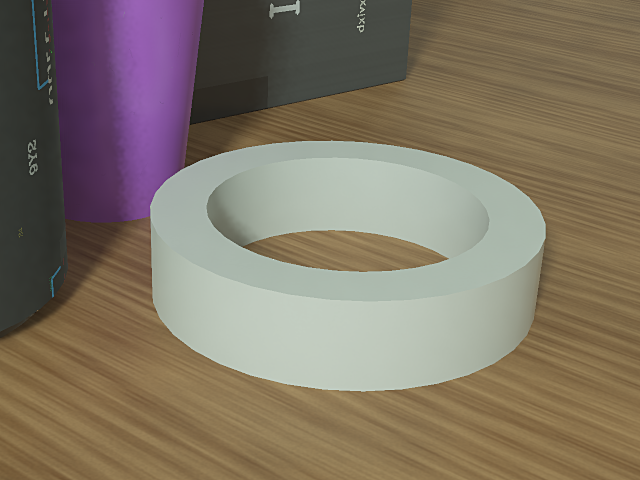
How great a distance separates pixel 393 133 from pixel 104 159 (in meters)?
0.136

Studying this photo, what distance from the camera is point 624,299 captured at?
306 mm

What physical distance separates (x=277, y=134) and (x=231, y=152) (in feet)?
0.292

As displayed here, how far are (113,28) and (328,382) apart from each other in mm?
120

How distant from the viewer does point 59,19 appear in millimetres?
303

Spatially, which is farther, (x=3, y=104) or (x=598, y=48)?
(x=598, y=48)

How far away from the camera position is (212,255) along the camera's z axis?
0.265 meters

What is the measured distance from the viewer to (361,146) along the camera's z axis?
0.339 metres

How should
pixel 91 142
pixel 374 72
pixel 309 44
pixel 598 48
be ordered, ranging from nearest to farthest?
pixel 91 142
pixel 309 44
pixel 374 72
pixel 598 48

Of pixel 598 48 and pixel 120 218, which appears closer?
pixel 120 218

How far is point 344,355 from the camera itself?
25.4 centimetres

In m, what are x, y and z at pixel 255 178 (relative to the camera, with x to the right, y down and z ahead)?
(-0.019, -0.018, 0.321)

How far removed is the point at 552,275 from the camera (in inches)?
12.50

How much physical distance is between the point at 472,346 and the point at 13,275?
11.1 centimetres

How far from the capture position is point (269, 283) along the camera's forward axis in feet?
0.831

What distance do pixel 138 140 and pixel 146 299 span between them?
2.23 inches

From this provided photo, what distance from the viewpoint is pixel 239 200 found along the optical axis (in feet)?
1.045

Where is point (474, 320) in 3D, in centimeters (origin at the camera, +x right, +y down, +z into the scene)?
(3.7, 1.9, 26.0)

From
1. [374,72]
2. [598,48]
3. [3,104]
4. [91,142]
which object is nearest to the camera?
[3,104]

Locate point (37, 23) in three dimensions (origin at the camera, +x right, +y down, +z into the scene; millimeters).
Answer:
(-65, -50, 252)

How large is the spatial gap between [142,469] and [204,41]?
8.72 inches

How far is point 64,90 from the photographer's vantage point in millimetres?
315
